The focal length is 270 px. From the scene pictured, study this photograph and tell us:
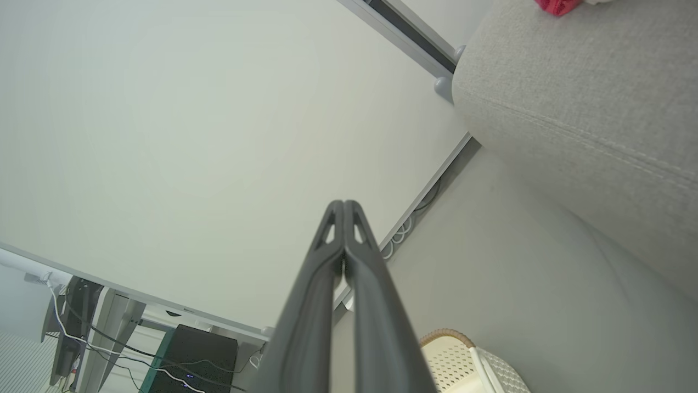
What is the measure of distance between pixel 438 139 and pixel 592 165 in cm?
54.3

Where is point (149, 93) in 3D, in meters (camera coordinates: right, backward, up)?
(-0.434, -0.564, 0.225)

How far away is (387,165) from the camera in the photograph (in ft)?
2.39

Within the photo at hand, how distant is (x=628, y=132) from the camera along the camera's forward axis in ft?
0.54

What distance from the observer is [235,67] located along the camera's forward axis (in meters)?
0.57

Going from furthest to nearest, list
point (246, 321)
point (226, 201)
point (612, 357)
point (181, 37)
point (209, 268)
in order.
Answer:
point (246, 321) → point (209, 268) → point (226, 201) → point (181, 37) → point (612, 357)

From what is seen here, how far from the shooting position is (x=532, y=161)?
0.28m

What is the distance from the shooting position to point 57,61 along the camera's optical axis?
1.669ft

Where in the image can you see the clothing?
(557, 4)

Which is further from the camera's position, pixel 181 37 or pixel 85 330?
pixel 85 330

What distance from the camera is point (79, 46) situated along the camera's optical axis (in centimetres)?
50.6

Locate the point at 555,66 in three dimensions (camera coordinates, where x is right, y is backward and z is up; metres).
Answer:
(0.177, -0.224, 0.111)

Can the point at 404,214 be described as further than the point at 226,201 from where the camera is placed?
Yes

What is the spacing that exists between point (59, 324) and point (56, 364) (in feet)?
0.75

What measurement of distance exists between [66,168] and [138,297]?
420 millimetres

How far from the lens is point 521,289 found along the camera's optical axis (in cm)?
50.7

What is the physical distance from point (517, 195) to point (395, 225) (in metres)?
0.34

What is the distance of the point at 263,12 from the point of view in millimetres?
532
